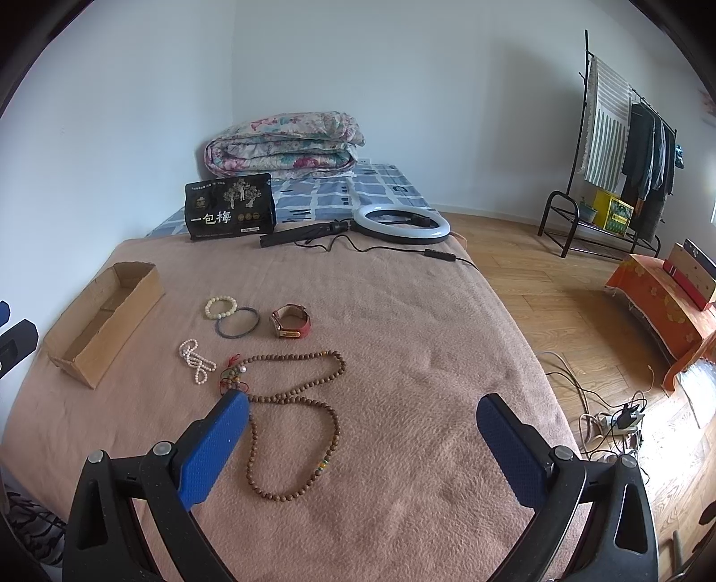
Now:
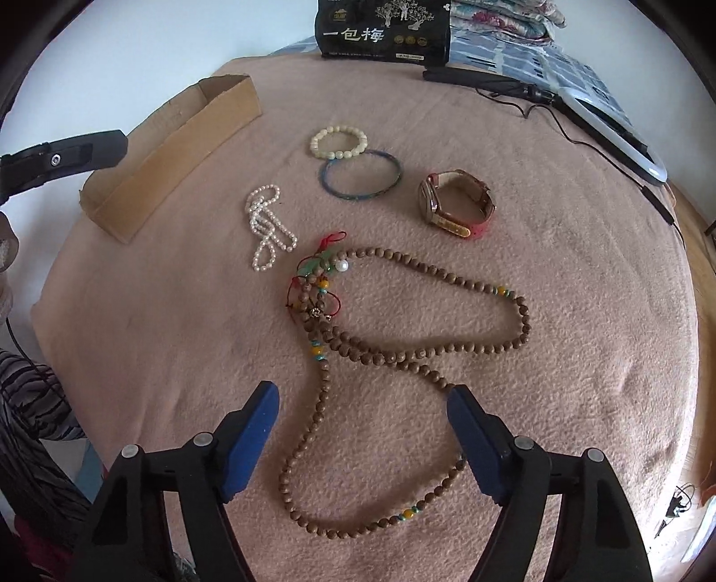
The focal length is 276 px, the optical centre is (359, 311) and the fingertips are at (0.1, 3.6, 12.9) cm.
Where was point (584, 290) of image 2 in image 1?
[376, 333]
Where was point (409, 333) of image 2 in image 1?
[284, 387]
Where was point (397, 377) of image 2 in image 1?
[286, 407]
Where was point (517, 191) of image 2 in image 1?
[324, 302]
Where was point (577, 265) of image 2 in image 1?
[368, 324]
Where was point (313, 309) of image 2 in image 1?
[235, 390]
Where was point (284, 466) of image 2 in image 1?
[247, 470]
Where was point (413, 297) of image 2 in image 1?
[281, 372]
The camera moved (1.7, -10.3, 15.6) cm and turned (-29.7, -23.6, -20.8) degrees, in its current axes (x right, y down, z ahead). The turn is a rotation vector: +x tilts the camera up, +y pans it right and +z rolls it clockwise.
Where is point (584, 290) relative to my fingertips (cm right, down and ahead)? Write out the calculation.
Match in image 1: (376, 333)
Lens distortion: too large to triangulate
Depth by eye: about 16.2 cm
Right of the camera: about 17.6 cm
Down from the camera: about -1.6 cm
Offset = (right, down, depth) - fingertips = (17.6, -1.6, 16.2) - (0.1, 3.6, 12.9) = (17.5, -5.2, 3.3) cm
If I closed now, would that point be between the fingertips? no
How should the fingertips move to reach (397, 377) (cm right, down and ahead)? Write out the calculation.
Match in image 1: (286, 407)
Lens distortion: small
Without the rotation = (286, 407) rotated by (29.7, 23.6, 20.8) degrees = (400, 250)
Shift in y = 250 - 377 = -127 px
Pixels from centre = 250 - 311 = -61 px
Depth = (focal length * move down - pixels from centre * move ahead) / shift = (276 * (-10.3) - (-61) * 15.6) / (-127) = (-2842.8 - (-951.6)) / (-127) = -1891.2 / (-127) = 14.9 cm
Right of the camera = (x - centre x) * depth / focal length = (397 - 359) * 14.9 / 276 = 2.1 cm
Down from the camera = (y - centre y) * depth / focal length = (377 - 311) * 14.9 / 276 = 3.6 cm
Offset = (right, down, depth) - fingertips = (2.1, 3.6, 14.9) - (0.1, 3.6, 12.9) = (2.0, 0.0, 2.0) cm
If I closed now, would that point be between the fingertips? no
